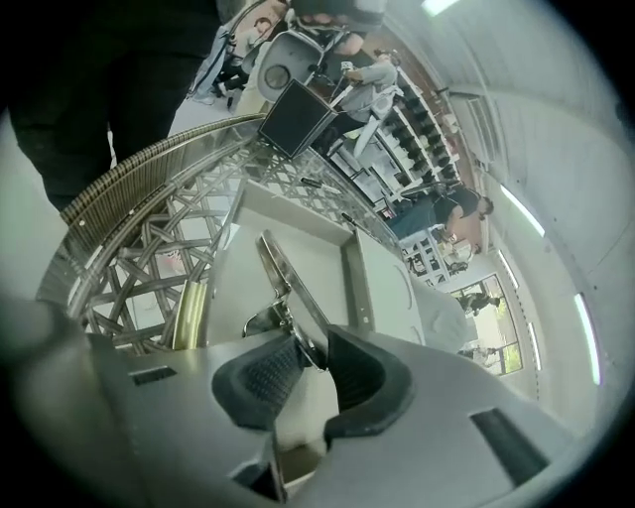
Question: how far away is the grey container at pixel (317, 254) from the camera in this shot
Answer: 7.5 inches from the camera.

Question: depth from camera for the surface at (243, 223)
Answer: Close to 5.6 inches.

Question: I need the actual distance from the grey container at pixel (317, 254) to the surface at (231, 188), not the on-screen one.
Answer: Estimated: 5.4 inches.

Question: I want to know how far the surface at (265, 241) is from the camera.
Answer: It's about 5.5 inches away.

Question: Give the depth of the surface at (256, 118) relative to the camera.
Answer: Somewhere near 10.2 inches.

